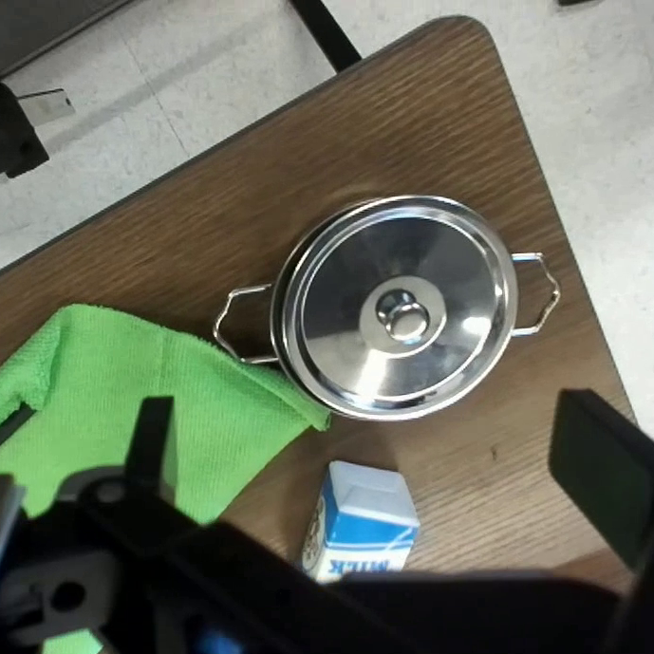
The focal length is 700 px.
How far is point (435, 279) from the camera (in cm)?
28.9
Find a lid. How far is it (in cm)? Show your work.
Pixel: (395, 311)
Opposite edges: (308, 390), (486, 223)
Apparent size = sqrt((486 - 308)^2 + (390 - 223)^2) = 244 px
True size ≈ 10.1 cm
Depth = focal length * true size / apparent size = 700 * 10.1 / 244 = 29.0 cm
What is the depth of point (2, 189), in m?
1.004
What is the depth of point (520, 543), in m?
0.380
